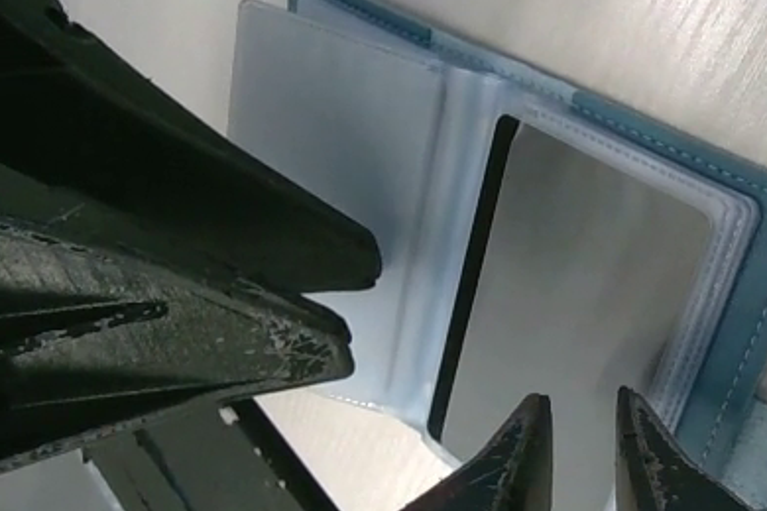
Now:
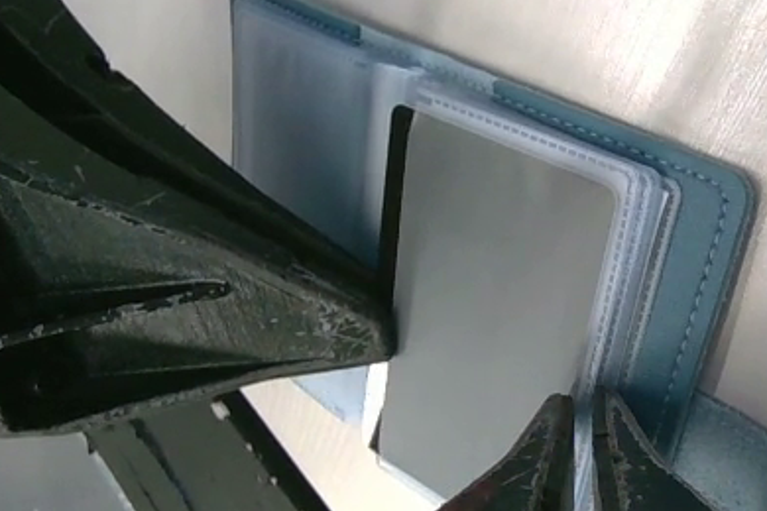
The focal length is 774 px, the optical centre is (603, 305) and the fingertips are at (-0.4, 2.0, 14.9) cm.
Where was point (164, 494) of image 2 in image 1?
[163, 501]
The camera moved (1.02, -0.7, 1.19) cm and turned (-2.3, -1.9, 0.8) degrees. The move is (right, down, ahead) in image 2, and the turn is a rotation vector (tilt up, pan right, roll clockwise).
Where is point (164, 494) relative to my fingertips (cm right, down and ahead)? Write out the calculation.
Match in image 1: (163, 501)
Lens distortion: small
With the camera's turn undone = (163, 501) rotated by (2.3, 1.9, -0.8) degrees = (203, 471)
Disparity in x = 203 − 164 = 39 px
Pixels from centre = 203 − 603 = -400 px
Depth = (focal length × move right − pixels from centre × move ahead) ÷ disparity = (774 × 1.02 − (-400) × 1.19) ÷ 39 = (789.48 − (-476)) ÷ 39 = 1265.48 ÷ 39 = 32.4 cm
Right of the camera ≈ -18.7 cm
Down from the camera ≈ 8.0 cm
Offset = (right, down, depth) − fingertips = (-18.7, 8.0, 32.4) − (-0.4, 2.0, 14.9) = (-18.3, 6.0, 17.5) cm
Between the fingers? no
